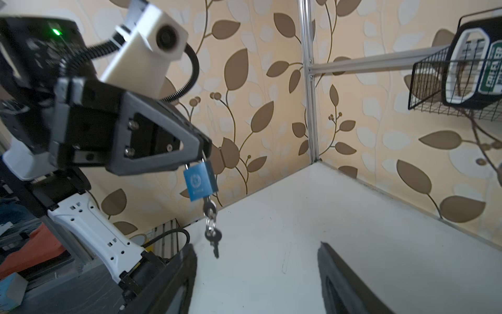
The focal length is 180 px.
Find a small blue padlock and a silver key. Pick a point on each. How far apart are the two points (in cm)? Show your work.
Small blue padlock: at (200, 181), depth ≈ 13.5 cm
Silver key: at (209, 209), depth ≈ 13.4 cm
Offset in the image plane ≈ 2.2 cm
Depth offset = 13.5 - 13.4 = 0.1 cm
Straight-line distance = √(offset in the image plane² + depth offset²) = √(2.2² + 0.1²) = 2.2 cm
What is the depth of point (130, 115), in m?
0.142
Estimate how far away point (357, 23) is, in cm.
56.8
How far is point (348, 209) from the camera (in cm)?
59.9
